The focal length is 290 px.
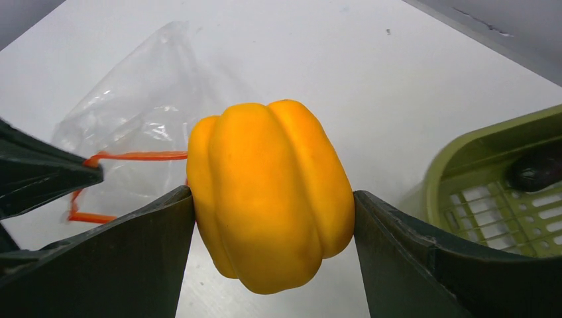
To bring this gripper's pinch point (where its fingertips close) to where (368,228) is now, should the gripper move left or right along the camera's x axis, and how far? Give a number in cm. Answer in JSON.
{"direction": "right", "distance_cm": 4.0}

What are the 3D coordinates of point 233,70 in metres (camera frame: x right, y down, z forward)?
(-0.075, -0.146, 0.477)

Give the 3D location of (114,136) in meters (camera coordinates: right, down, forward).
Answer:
(-0.257, -0.033, 0.445)

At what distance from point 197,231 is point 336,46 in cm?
36.7

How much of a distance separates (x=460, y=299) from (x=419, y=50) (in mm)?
492

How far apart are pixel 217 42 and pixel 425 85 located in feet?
1.152

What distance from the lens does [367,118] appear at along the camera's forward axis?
0.434m

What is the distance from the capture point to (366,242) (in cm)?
12.3

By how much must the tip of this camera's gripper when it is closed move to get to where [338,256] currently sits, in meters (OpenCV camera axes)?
(0.081, 0.112, 0.228)

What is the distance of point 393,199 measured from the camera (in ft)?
1.294

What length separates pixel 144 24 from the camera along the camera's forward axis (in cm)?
52.1

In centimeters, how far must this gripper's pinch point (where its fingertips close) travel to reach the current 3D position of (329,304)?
27.8

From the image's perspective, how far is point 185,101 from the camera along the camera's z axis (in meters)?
0.465

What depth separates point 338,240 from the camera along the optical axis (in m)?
0.120

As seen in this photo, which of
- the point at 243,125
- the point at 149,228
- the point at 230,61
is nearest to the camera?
the point at 149,228

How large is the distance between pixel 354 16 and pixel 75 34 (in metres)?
0.512

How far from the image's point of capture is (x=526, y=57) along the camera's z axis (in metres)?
0.446

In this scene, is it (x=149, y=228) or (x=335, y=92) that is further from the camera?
(x=335, y=92)

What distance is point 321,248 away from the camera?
118 millimetres

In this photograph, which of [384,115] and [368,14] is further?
[368,14]

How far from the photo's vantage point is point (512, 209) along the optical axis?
13.85 inches

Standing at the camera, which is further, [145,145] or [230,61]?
[230,61]

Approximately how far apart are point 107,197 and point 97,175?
0.162 metres

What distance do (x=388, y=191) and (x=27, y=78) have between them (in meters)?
0.635

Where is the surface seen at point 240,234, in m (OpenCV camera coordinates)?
(-0.014, 0.029, 0.109)

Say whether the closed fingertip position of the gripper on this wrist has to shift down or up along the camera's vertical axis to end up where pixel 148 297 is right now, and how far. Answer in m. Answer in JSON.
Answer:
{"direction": "down", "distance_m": 0.027}

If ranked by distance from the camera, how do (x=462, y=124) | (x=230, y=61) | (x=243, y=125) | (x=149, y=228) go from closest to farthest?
(x=149, y=228) < (x=243, y=125) < (x=462, y=124) < (x=230, y=61)
